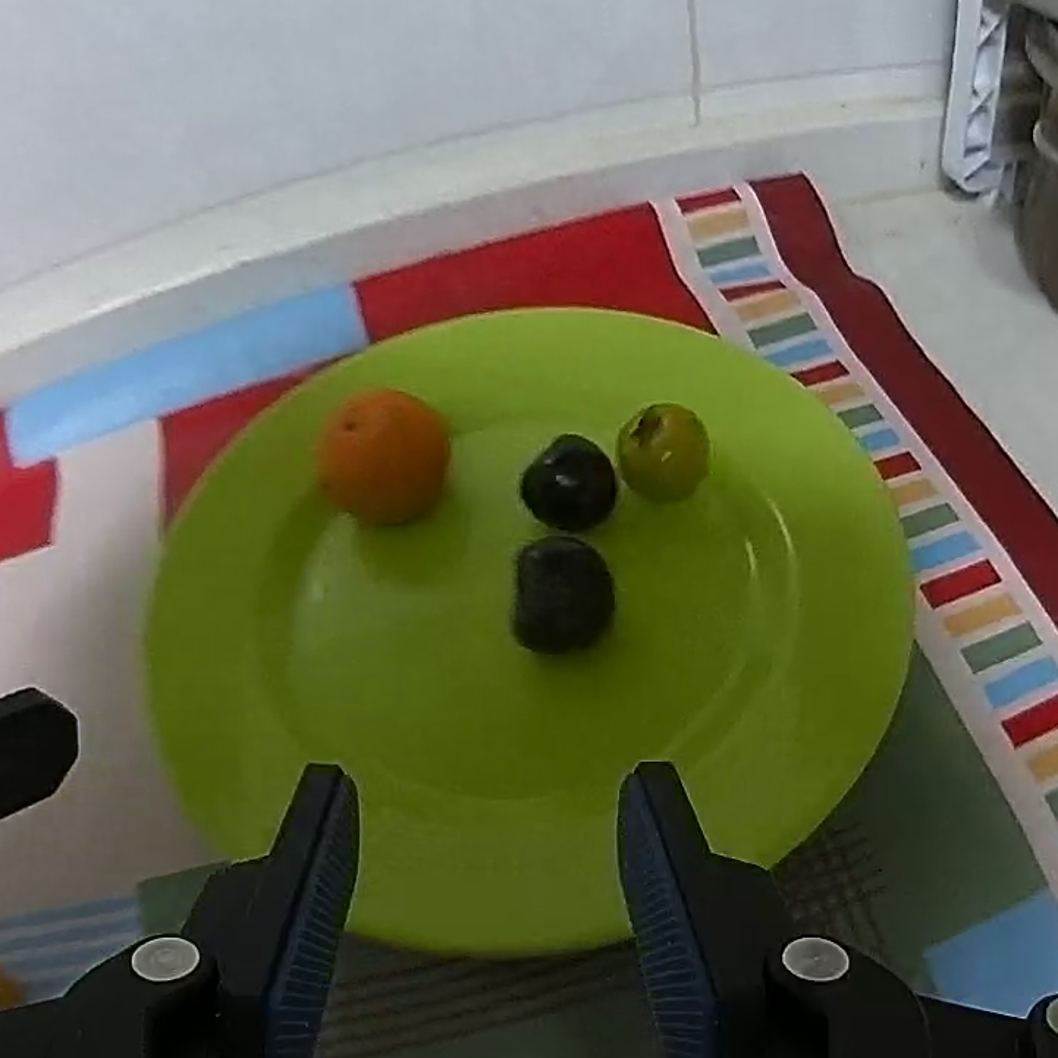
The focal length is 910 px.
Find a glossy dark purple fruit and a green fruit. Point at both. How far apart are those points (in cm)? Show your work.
Glossy dark purple fruit: pixel (567, 486), depth ≈ 25.8 cm
Green fruit: pixel (665, 446), depth ≈ 25.7 cm
Offset in the image plane ≈ 3.1 cm
Depth offset = 25.8 - 25.7 = 0.1 cm
Straight-line distance = sqrt(offset in the image plane^2 + depth offset^2) = sqrt(3.1^2 + 0.1^2) = 3.1 cm
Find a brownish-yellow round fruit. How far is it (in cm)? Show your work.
Position in the image: (388, 440)
Edges: (382, 389), (382, 524)
Apparent size = 524 - 389 = 135 px
Actual size ≈ 4.1 cm
Depth = focal length * actual size / apparent size = 910 * 4.1 / 135 = 27.6 cm
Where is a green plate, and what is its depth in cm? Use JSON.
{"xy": [307, 633], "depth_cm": 26.3}
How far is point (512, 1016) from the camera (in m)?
0.19
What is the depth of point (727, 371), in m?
0.29
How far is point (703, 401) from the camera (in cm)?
28.5
